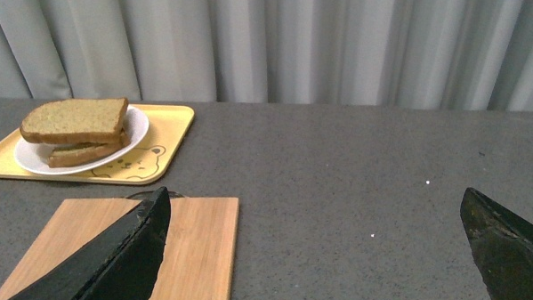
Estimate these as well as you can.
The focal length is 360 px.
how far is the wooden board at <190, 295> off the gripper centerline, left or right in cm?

9.6 left

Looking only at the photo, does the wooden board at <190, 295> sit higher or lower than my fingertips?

lower

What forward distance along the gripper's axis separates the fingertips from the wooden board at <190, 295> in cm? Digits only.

13.9

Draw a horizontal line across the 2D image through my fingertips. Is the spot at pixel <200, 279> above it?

no

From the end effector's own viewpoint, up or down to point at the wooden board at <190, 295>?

down

